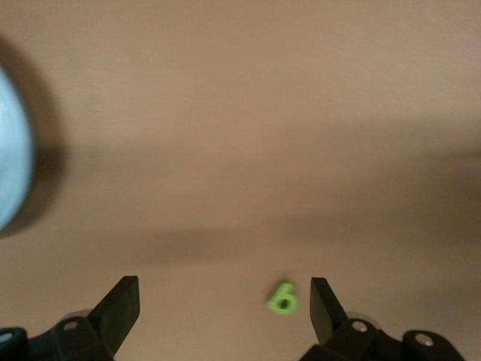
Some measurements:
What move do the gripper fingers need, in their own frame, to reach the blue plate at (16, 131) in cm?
18.0 cm left, 9.9 cm up and 8.7 cm forward.
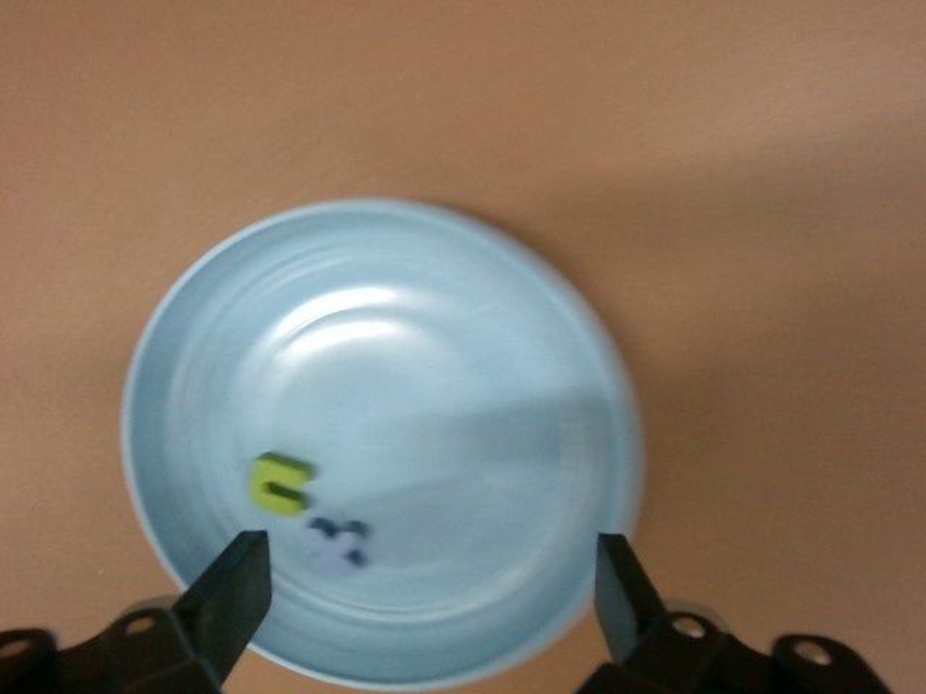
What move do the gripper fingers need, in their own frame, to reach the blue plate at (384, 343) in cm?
2.4 cm left, 6.0 cm up and 6.8 cm forward.
